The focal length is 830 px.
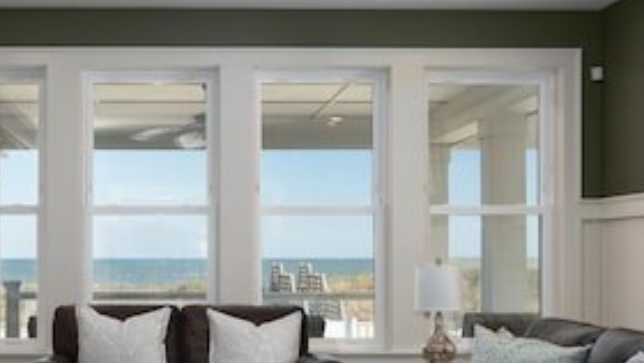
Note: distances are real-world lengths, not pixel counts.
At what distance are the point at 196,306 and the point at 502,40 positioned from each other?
257 cm

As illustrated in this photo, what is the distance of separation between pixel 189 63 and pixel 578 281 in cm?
279

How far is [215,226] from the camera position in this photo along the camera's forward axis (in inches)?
204

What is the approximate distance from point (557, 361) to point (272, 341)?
1.50 metres

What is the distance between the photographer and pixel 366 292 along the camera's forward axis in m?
5.40

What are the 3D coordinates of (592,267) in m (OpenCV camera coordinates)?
(1.64, 0.55, 5.52)

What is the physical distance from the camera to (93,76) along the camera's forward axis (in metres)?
5.15

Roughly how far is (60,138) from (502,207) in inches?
111

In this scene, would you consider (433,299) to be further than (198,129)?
No

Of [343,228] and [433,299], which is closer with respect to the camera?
[433,299]

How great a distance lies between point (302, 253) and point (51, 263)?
158 cm

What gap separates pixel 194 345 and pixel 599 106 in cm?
299

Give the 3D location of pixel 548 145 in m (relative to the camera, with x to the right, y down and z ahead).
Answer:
(1.40, -0.21, 5.69)

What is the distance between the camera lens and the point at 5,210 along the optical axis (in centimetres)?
499

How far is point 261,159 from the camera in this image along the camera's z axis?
17.5ft

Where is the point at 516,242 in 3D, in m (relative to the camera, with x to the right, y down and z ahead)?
(1.21, 0.40, 5.62)

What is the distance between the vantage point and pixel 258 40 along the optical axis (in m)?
5.28

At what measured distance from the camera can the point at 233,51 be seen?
5230 millimetres

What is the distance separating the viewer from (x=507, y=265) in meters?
5.59

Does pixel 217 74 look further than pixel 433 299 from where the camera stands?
Yes

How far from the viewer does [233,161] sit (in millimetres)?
5188
